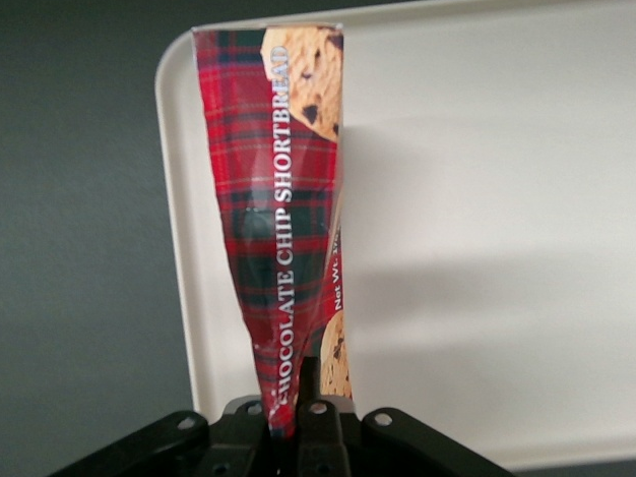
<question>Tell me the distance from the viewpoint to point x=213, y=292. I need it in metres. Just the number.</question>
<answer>0.246</answer>
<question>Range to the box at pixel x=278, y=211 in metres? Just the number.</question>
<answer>0.095</answer>
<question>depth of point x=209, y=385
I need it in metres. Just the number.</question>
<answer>0.245</answer>
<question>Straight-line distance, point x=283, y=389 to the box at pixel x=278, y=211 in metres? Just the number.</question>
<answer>0.047</answer>
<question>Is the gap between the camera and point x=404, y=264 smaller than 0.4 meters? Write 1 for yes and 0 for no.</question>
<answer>1</answer>
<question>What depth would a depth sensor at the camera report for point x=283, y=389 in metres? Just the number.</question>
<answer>0.104</answer>
